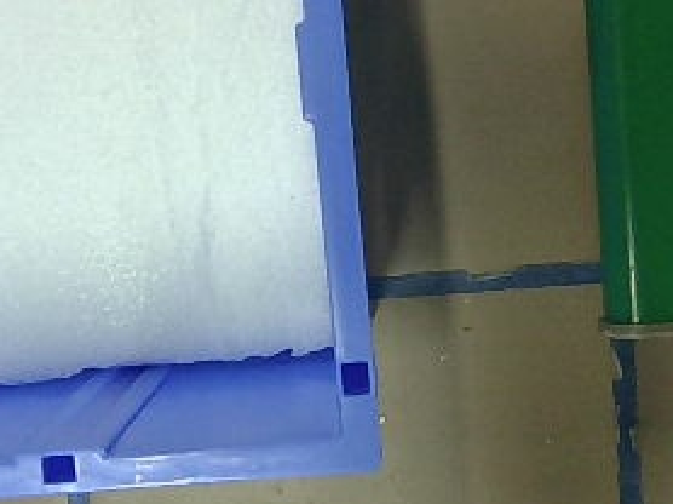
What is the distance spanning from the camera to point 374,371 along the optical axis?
348 mm

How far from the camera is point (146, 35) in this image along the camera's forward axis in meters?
0.44

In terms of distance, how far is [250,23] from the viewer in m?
0.44

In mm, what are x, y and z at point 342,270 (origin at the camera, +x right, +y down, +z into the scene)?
(2, 6, 347)

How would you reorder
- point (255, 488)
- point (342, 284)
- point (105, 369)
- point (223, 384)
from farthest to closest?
point (255, 488) → point (105, 369) → point (223, 384) → point (342, 284)

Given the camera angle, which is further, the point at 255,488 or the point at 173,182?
the point at 255,488

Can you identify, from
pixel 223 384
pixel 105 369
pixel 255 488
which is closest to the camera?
pixel 223 384

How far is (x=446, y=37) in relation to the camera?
469 millimetres

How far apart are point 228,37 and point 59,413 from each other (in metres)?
0.16

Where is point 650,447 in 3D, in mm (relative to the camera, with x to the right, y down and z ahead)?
(134, 83, 485)

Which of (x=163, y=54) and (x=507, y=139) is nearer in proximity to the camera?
(x=163, y=54)

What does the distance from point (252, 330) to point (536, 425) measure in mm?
131

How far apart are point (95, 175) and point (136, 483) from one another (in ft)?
0.47

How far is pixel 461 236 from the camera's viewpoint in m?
0.48

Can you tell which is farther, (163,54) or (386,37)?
(386,37)

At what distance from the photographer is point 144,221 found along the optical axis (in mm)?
446

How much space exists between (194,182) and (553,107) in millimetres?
153

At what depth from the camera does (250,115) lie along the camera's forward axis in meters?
0.44

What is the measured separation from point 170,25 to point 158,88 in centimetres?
2.5

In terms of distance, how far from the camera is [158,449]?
356 mm

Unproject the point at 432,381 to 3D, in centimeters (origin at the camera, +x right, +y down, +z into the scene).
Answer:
(4.1, 5.6, 48.3)

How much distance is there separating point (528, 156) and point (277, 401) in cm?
15.7

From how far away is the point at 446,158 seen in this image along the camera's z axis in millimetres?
474
